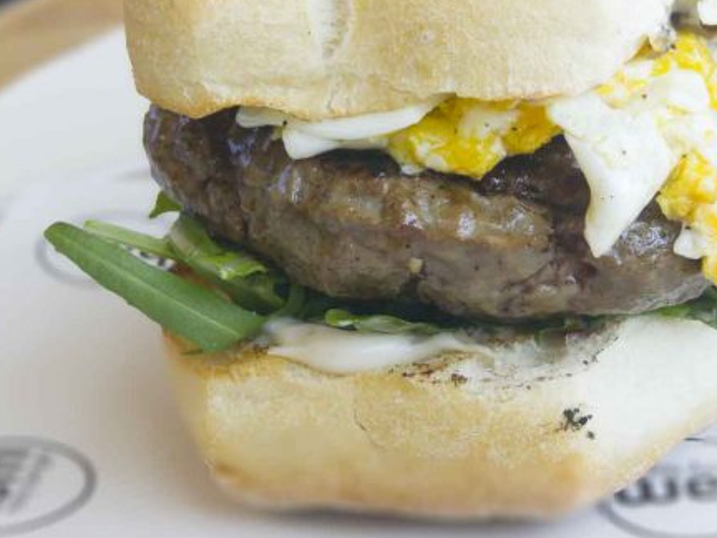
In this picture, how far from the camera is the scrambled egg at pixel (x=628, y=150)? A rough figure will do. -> 33 centimeters, roughly.
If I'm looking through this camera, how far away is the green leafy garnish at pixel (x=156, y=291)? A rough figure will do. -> 35 centimeters, roughly.
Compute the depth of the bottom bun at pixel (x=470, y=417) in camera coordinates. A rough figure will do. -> Roughly 33 centimeters from the viewpoint.
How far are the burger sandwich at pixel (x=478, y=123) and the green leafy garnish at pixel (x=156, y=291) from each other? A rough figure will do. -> Roughly 6 centimeters.
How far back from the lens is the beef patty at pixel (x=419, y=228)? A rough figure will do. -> 33 centimeters, roughly.
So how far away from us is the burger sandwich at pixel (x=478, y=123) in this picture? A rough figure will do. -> That's 33 centimeters.
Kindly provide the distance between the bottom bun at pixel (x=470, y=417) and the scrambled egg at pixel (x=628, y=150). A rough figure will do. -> They're about 5 centimeters apart.
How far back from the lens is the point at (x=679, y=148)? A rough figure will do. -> It's about 33 centimeters away.
